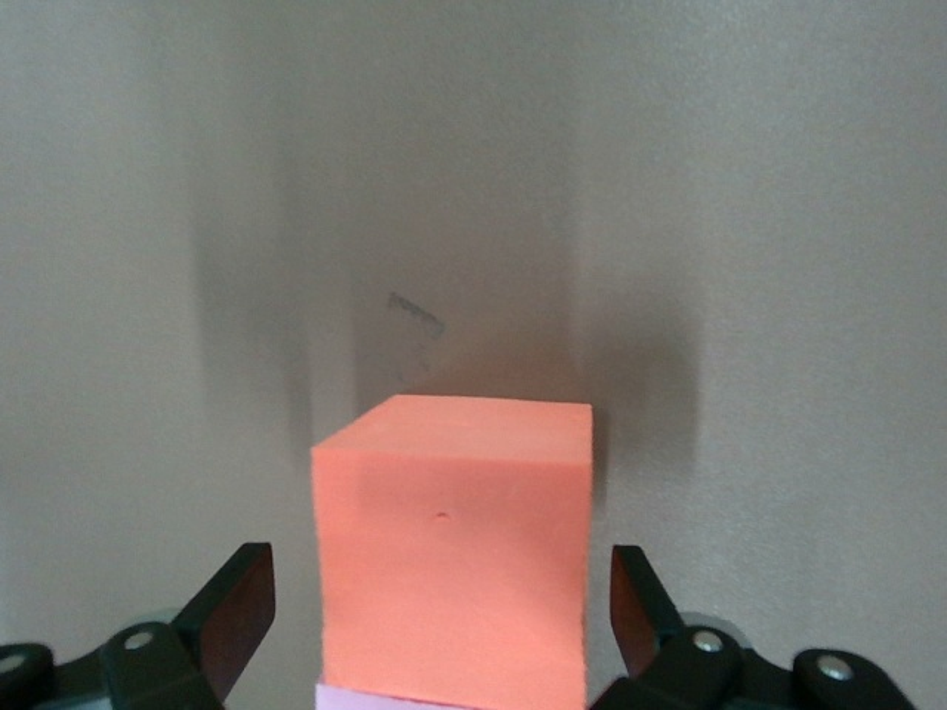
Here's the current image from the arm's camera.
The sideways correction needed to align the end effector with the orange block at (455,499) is 0.5 centimeters right.
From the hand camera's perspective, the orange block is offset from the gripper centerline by 3.6 centimeters up.
